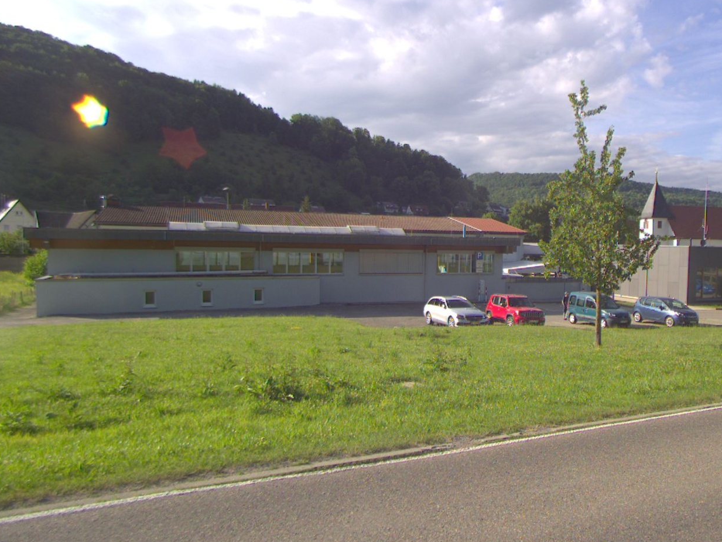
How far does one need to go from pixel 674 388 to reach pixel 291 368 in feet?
20.1

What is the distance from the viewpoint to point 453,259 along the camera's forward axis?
52.3 m

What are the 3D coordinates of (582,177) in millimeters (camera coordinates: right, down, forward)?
(5980, -2421, 14974)

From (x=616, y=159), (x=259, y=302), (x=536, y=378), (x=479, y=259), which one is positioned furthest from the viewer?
(x=479, y=259)

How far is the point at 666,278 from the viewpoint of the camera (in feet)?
161

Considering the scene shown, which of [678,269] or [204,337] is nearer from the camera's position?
[204,337]

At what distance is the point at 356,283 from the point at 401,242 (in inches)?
174

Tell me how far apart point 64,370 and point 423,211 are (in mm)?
61313

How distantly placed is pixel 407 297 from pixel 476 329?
2100 centimetres

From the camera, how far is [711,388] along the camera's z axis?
7290 millimetres

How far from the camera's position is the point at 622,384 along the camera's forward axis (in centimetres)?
768

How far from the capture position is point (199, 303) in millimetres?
36936

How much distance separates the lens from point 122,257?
124 feet

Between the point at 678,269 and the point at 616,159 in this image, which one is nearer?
the point at 616,159

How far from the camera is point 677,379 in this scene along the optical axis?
7764 mm

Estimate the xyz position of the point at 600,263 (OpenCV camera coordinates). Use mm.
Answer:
(6917, -192, 15903)

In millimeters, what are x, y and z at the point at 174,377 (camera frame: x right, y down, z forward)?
(-2974, 1657, 9832)

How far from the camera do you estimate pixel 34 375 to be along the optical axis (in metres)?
10.5

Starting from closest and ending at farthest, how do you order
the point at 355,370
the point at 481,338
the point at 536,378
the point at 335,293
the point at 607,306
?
the point at 536,378 < the point at 355,370 < the point at 481,338 < the point at 607,306 < the point at 335,293

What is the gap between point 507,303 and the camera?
2840 centimetres

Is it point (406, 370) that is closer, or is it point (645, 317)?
point (406, 370)

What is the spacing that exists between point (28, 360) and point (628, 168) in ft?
49.9

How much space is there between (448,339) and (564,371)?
7.05 metres
